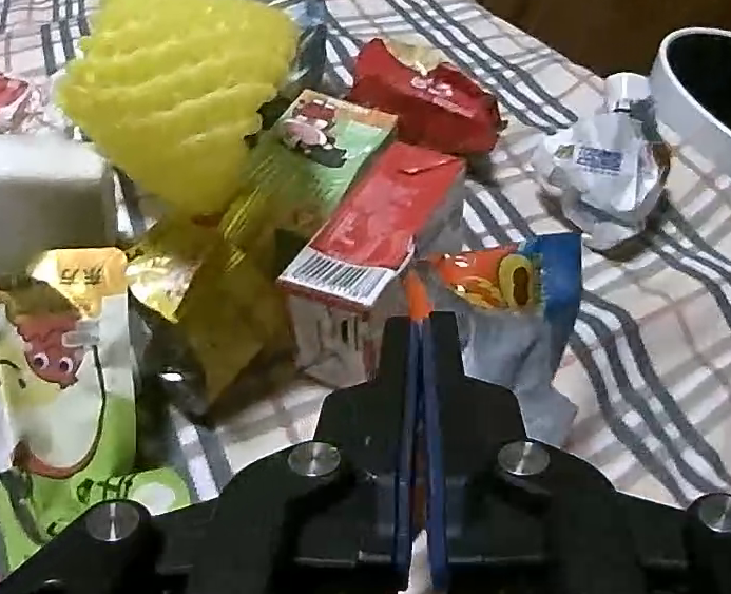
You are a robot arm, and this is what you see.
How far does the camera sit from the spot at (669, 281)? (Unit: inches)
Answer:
10.1 inches
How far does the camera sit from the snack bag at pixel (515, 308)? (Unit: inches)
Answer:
6.2 inches
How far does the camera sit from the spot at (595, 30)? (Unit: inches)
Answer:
30.4 inches
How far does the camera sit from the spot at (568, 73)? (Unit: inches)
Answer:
14.0 inches
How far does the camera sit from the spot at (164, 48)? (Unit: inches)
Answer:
6.6 inches
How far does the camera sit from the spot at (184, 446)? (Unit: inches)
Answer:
8.1 inches
